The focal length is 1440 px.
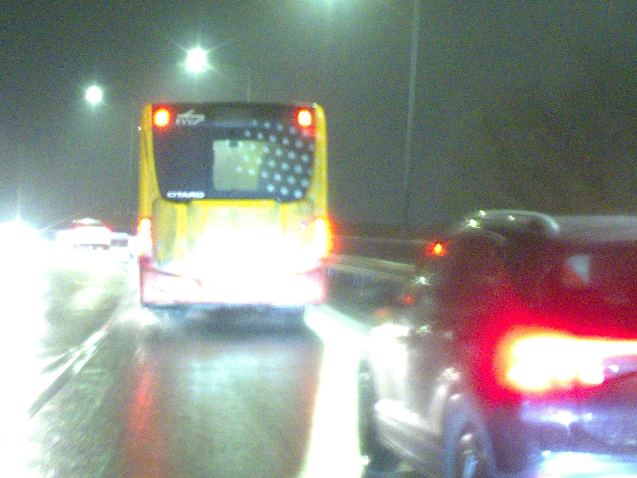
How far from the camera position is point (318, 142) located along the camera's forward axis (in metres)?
18.6

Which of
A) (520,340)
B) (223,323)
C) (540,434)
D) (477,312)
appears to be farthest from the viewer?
(223,323)

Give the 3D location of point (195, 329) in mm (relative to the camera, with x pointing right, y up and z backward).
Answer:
(-1596, -1162, -18568)

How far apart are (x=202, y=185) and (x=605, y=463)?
44.6 feet

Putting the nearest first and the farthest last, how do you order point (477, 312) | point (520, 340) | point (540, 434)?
point (540, 434)
point (520, 340)
point (477, 312)

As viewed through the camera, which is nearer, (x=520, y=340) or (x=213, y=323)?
(x=520, y=340)

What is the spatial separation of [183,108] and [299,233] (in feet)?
7.14

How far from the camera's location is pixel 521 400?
5.38m

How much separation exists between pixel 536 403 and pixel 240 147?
13.5 meters

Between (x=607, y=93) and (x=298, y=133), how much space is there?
63.7 feet

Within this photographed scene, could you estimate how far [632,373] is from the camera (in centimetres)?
511

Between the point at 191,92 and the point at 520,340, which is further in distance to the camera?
the point at 191,92

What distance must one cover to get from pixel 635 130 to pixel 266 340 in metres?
22.2

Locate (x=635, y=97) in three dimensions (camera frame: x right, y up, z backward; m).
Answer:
(8.72, 3.85, -39.74)

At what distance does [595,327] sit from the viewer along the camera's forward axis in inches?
205

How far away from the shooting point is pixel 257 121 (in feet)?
60.6

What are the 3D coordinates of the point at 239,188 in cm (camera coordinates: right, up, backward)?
(-102, 65, -1847)

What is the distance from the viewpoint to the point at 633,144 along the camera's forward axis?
3627 centimetres

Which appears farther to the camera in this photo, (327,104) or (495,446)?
(327,104)

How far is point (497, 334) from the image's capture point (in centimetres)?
577

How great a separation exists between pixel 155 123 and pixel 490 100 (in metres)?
24.0

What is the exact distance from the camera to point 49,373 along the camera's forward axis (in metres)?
14.4

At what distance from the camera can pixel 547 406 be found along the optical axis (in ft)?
17.3
